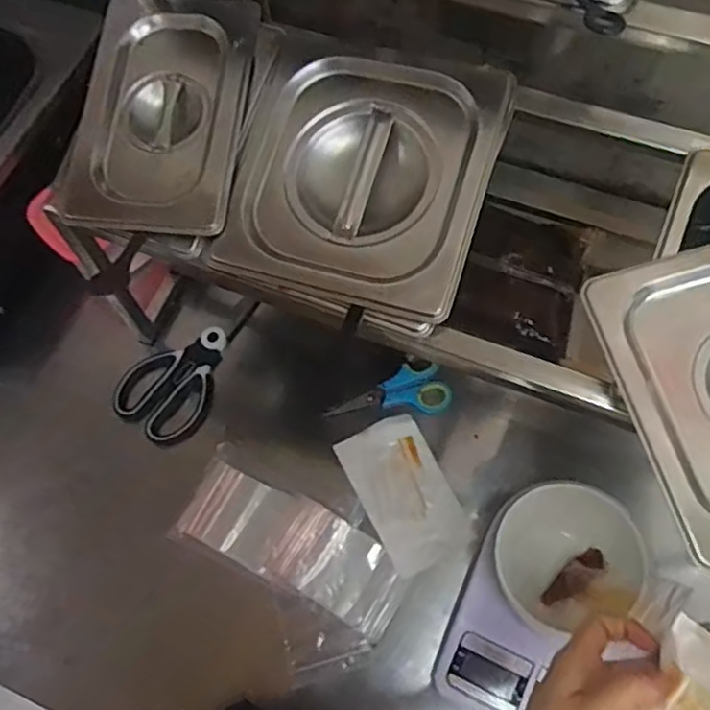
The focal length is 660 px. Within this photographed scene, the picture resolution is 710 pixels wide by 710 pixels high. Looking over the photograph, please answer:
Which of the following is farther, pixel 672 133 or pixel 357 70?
pixel 672 133

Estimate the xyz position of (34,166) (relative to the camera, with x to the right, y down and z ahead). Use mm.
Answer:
(-322, -189, 666)

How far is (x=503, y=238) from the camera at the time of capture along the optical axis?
635 mm

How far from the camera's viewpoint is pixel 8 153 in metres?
0.636

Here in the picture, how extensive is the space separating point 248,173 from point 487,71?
0.169 meters

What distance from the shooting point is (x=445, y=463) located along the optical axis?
0.745m

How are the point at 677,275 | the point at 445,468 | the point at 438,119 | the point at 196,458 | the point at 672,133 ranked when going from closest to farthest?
the point at 677,275 < the point at 438,119 < the point at 672,133 < the point at 196,458 < the point at 445,468

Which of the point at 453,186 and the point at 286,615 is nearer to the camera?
the point at 453,186

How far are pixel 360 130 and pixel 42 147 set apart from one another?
1.283ft

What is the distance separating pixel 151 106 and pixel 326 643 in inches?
17.12

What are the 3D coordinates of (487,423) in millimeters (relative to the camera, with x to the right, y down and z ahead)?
(149, 77, 743)

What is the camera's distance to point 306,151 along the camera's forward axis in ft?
1.469

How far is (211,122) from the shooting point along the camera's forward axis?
451 mm

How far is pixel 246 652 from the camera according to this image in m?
0.555

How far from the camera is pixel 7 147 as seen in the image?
0.635 metres

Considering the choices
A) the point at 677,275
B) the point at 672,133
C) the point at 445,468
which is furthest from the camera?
the point at 445,468

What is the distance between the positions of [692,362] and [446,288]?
0.148 meters

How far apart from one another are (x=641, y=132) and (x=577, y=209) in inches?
7.89

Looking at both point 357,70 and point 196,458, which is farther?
point 196,458

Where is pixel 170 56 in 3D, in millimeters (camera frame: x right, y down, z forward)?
(-130, -210, 466)

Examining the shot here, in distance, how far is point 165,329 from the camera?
69.5 cm

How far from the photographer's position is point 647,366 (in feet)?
1.251

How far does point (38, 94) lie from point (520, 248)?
1.624ft
